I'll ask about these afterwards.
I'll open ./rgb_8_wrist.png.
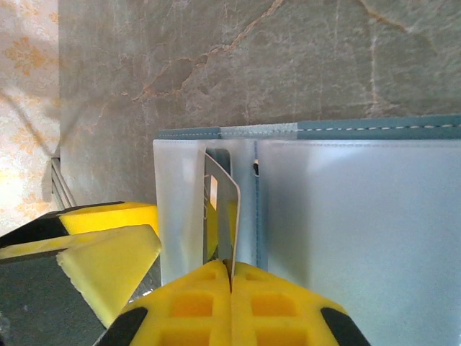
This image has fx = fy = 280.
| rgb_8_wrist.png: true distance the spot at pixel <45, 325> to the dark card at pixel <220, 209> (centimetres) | 8.0 |
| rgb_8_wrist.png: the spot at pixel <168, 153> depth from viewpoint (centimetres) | 14.3 |
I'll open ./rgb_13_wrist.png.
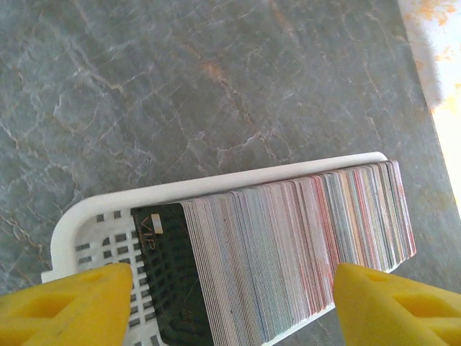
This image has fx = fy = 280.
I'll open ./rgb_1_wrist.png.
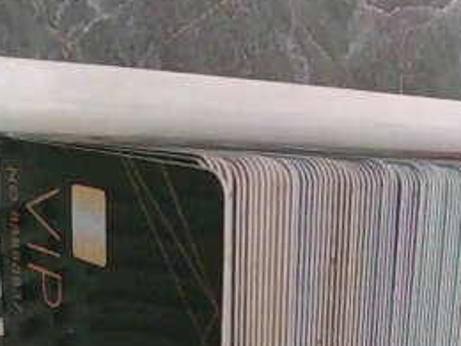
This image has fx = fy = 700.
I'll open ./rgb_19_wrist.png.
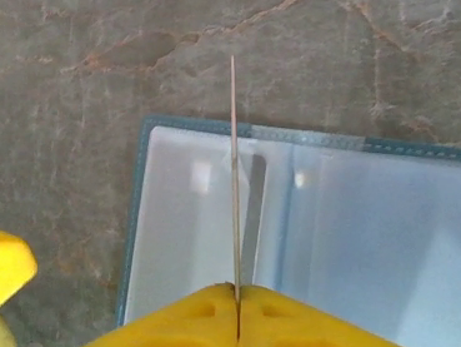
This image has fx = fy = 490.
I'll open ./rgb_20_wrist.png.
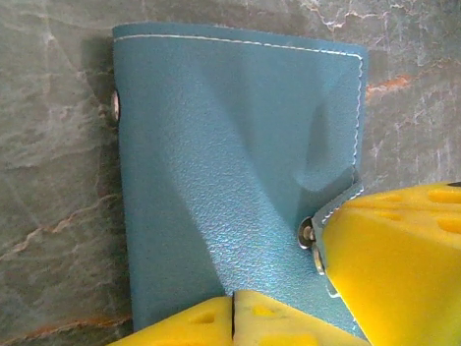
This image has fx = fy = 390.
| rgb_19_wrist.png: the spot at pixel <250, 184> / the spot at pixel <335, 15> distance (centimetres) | 6.4 |
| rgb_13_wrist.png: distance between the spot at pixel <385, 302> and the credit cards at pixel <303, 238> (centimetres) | 10.9 |
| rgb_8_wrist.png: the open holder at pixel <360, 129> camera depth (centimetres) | 7.6 |
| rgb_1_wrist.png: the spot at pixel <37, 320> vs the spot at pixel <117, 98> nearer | spot at pixel <117, 98> |
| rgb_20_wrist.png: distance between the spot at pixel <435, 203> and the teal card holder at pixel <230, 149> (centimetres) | 5.3 |
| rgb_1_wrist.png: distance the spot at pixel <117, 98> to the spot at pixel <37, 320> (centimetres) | 4.3 |
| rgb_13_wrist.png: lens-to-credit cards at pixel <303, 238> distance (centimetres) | 17.3 |
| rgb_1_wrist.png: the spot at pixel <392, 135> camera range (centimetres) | 11.9 |
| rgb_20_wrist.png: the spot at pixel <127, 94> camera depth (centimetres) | 7.6 |
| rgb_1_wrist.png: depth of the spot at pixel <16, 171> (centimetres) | 11.3 |
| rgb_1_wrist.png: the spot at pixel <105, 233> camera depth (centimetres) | 9.4 |
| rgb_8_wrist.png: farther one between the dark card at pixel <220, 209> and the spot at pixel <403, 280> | dark card at pixel <220, 209> |
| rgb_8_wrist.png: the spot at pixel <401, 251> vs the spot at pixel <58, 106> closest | spot at pixel <401, 251> |
